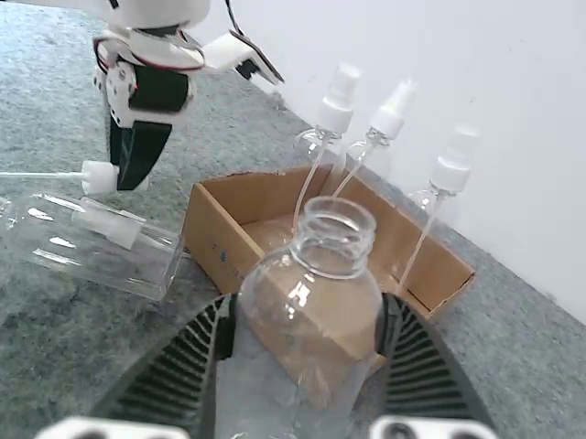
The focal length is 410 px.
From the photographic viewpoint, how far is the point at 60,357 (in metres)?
0.21

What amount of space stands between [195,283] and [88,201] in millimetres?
99

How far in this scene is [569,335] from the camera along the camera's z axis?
39.6 centimetres

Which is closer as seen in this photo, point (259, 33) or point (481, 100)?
point (481, 100)

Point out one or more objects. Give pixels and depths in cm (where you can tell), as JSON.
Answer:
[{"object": "open clear bottle", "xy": [315, 294]}, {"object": "white wall", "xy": [475, 55], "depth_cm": 42.5}, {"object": "cardboard box", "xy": [215, 229], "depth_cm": 26.3}]

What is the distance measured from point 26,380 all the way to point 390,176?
1.387 feet

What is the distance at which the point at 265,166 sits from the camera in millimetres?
434

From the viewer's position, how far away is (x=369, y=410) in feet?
0.81

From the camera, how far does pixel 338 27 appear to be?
0.51m

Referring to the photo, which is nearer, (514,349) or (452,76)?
(514,349)

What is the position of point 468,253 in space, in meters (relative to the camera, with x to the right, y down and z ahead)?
(0.181, 0.036, 0.450)

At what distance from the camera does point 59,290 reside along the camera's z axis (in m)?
0.24

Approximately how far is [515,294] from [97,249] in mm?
384

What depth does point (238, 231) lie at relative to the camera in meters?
0.25

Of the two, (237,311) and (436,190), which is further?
(436,190)

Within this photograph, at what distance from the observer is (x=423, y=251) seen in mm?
331

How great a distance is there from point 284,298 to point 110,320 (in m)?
0.16

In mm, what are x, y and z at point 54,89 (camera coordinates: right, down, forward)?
(-242, -129, 405)
